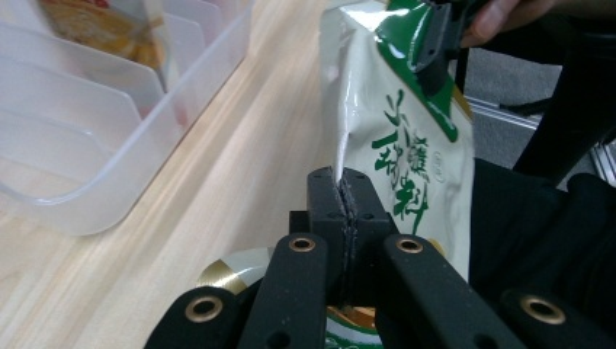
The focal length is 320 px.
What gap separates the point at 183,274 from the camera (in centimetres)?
17.2

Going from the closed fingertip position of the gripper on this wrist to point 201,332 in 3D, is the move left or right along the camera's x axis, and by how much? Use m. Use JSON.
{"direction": "left", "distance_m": 0.027}

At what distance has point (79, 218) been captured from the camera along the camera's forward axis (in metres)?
0.153

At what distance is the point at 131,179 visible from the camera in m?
0.173

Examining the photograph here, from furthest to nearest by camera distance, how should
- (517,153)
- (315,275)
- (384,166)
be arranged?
(517,153), (384,166), (315,275)

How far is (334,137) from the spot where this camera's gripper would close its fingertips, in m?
0.021

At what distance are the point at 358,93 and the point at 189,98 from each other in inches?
5.21

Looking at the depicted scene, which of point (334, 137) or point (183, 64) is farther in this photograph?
point (183, 64)

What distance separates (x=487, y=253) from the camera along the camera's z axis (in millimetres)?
274

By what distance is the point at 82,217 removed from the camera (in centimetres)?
15.2

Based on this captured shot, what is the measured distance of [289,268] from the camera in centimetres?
6.5

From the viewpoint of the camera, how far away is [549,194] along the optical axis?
31.6 cm

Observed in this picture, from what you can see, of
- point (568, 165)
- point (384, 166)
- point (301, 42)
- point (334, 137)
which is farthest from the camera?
point (568, 165)

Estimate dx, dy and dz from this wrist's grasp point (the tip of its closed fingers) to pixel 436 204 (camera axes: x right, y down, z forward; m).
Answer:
(0.056, 0.008, 0.048)

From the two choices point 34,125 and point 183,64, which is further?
point 183,64

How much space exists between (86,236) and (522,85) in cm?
169.9

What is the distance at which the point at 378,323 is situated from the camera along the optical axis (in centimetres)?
7.9

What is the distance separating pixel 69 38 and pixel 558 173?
500 mm

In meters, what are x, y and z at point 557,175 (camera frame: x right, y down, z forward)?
(0.309, 0.000, 0.388)

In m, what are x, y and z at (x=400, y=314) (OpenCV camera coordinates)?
(0.019, 0.029, 0.065)

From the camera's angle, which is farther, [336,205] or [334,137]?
[334,137]

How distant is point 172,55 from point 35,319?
0.506 ft

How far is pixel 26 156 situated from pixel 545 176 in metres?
0.506

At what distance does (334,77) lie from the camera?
0.411 ft

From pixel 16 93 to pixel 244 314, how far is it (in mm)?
203

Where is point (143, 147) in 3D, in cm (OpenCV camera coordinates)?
(-9.1, -1.5, 17.3)

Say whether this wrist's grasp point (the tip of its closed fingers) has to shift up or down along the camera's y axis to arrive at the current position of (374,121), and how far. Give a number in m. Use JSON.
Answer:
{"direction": "up", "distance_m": 0.029}
